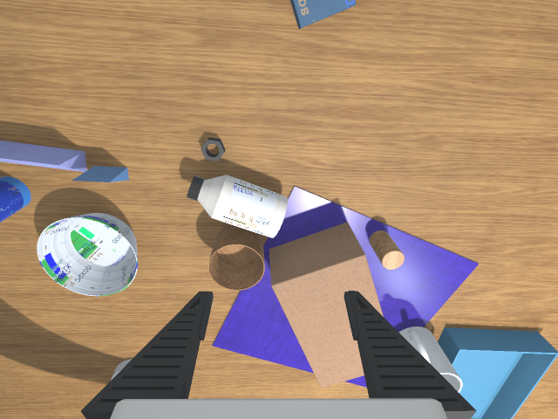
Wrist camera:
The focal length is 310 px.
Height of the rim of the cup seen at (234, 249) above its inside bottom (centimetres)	5.7 cm
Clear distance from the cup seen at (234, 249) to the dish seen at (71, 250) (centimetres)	9.6 cm
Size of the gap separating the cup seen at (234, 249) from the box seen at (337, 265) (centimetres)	0.9 cm
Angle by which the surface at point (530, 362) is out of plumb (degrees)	0°
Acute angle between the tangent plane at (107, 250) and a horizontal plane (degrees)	0°
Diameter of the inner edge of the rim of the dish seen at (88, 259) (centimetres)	12.2 cm
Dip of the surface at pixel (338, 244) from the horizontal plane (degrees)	90°
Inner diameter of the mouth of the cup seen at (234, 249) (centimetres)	7.2 cm
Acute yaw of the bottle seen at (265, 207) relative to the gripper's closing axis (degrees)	23°
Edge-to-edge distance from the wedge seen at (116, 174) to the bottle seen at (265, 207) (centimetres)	8.3 cm
